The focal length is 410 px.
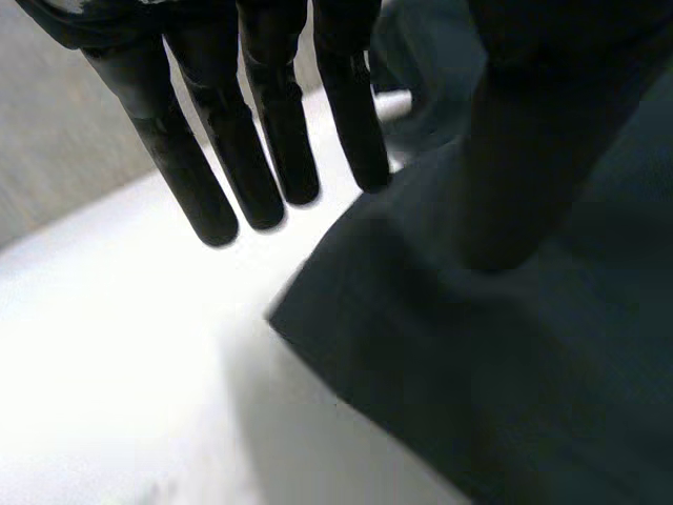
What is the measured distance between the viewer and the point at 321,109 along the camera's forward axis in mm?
623

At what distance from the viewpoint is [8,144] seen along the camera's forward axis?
57.2 cm

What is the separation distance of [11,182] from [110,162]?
0.14 m

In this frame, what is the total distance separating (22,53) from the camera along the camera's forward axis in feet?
1.76

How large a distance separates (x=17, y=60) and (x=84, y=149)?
0.424 feet

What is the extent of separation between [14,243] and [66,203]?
0.322ft

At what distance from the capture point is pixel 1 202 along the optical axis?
0.60 m

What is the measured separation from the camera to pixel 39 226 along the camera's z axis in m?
0.63

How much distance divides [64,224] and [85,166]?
3.64 inches

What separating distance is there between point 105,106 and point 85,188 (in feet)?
0.42

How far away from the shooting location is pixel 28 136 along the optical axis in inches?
22.67

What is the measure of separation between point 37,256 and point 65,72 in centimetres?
25.5

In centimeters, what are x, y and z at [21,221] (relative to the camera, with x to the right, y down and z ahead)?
(-47.6, -5.2, 61.6)

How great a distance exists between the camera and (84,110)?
0.59m

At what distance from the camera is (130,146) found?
63.0 centimetres

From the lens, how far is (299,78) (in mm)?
685

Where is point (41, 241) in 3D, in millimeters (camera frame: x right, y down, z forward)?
(-426, -21, 589)

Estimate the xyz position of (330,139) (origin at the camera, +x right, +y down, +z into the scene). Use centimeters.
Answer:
(-0.9, -14.9, 52.6)
